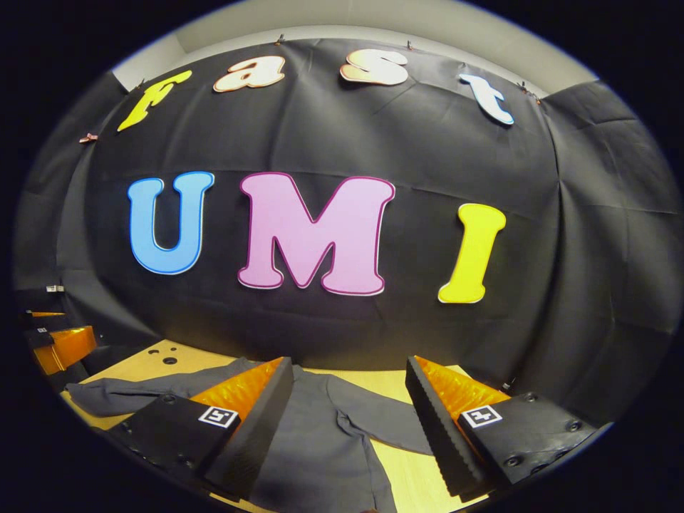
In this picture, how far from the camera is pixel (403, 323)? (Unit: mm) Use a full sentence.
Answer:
Pixel (403, 323) lies at roughly 574 millimetres from the camera.
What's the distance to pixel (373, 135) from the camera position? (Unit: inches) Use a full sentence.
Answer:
In camera coordinates, pixel (373, 135) has a depth of 18.6 inches.
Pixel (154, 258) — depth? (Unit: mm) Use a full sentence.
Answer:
Pixel (154, 258) sits 498 millimetres from the camera.
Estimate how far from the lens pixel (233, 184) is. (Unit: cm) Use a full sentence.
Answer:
The depth of pixel (233, 184) is 47.9 centimetres.
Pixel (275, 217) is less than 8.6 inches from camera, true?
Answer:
No
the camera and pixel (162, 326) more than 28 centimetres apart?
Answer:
Yes
